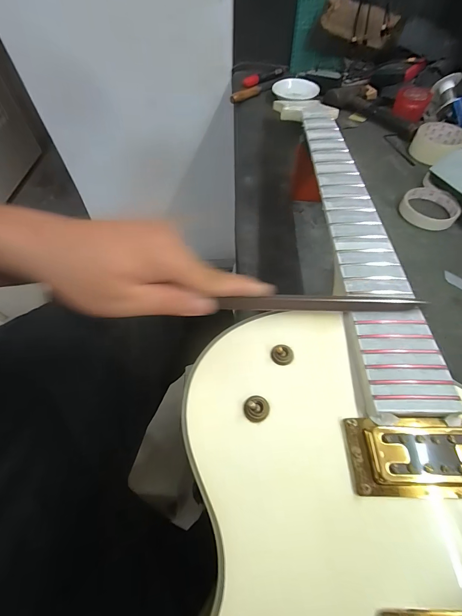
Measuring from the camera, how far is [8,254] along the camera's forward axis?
205 mm

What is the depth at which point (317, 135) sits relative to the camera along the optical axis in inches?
15.85

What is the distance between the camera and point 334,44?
2.378 ft

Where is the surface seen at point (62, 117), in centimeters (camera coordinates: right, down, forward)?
(-94.0, -106.6, 159.1)

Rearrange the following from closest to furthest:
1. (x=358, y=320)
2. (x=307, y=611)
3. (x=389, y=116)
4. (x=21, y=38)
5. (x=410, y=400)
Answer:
(x=307, y=611) → (x=410, y=400) → (x=358, y=320) → (x=389, y=116) → (x=21, y=38)

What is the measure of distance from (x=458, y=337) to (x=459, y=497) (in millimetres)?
233

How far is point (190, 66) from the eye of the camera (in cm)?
113.6

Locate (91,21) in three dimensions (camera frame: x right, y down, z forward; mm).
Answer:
(-547, -1119, 1114)

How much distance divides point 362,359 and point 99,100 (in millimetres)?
1832

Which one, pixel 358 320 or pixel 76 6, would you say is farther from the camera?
pixel 76 6

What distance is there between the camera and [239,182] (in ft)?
1.71

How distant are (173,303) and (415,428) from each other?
181mm

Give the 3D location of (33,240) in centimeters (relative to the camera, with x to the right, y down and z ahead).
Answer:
(-14.0, -4.8, 20.2)

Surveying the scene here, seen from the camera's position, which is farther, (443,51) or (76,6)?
(76,6)

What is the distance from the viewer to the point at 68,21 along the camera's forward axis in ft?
3.72

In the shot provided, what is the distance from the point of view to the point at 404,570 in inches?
5.94

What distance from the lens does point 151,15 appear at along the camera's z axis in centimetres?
103.7

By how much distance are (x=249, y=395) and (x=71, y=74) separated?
184.0cm

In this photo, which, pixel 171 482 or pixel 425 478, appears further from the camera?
pixel 171 482

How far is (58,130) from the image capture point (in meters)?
1.65

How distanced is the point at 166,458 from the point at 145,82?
1.63m

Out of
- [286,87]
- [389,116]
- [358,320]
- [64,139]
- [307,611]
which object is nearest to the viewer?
[307,611]

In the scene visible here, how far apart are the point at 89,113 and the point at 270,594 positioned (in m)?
2.01
